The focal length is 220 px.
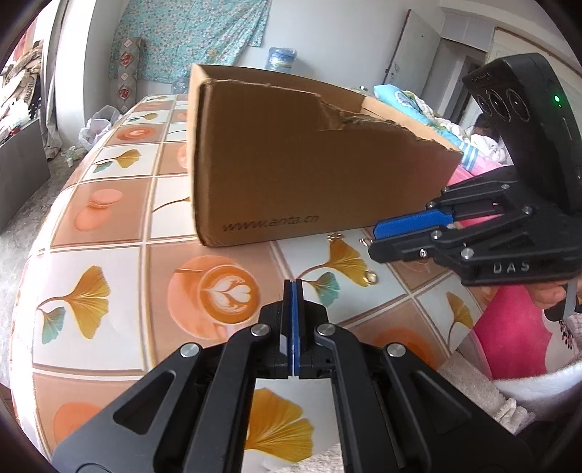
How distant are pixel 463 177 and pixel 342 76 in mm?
2158

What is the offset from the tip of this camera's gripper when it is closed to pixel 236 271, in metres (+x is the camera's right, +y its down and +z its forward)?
(-0.039, -0.007, 0.022)

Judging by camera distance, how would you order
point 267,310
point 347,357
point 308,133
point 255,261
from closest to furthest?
point 347,357
point 267,310
point 308,133
point 255,261

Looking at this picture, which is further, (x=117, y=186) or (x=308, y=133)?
(x=117, y=186)

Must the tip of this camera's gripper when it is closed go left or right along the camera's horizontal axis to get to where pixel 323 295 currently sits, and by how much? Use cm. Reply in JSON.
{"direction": "right", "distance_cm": 2.3}

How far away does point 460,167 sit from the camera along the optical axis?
589 millimetres

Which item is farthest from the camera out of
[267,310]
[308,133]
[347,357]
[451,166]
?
[451,166]

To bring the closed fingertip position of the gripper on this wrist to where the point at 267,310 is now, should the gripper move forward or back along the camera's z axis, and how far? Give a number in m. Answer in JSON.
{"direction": "back", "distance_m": 0.037}

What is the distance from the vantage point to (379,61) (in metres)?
1.897

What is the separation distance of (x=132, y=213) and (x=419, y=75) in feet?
11.229

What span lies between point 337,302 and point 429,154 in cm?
16.4

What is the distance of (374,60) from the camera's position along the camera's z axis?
1.873 metres

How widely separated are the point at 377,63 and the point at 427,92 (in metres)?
1.085

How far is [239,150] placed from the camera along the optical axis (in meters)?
0.112

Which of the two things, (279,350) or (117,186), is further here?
(117,186)

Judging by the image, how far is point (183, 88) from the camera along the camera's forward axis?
141.5 cm

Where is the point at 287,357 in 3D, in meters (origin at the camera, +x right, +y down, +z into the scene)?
(-0.002, 0.043, 0.068)

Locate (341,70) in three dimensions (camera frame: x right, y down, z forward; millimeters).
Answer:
(521, -1737, 1903)

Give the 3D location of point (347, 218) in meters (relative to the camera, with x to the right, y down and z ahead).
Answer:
(0.050, -0.013, 0.202)

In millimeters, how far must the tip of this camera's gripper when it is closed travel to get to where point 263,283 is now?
28

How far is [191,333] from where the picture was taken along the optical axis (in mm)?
111

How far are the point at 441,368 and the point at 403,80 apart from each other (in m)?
3.129

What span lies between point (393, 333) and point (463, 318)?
0.103 meters

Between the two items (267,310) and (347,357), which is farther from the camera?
(267,310)

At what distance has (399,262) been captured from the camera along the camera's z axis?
204 mm

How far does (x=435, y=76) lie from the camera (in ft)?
7.163

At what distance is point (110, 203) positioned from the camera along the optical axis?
158 mm
